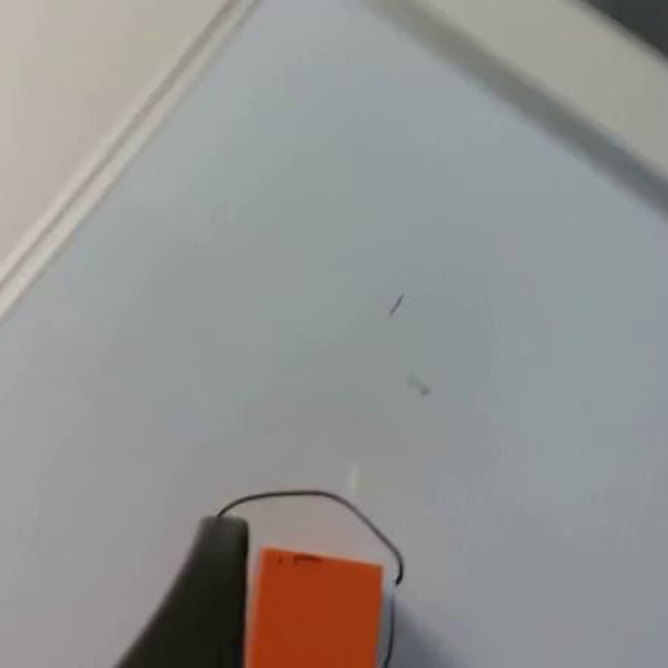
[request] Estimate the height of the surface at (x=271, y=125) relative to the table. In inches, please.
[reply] Roughly 0.0 in.
